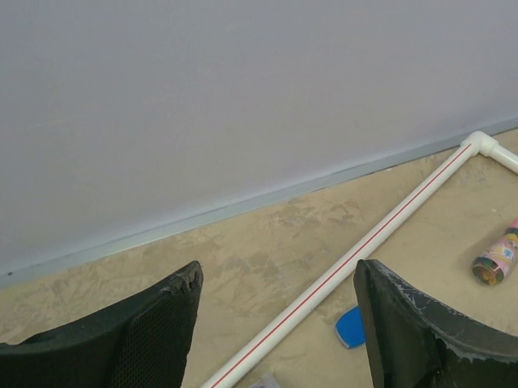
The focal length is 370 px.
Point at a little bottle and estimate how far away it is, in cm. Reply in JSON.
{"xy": [491, 268], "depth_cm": 49.7}
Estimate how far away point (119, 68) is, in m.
0.37
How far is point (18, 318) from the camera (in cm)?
47.7
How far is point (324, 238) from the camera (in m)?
0.56
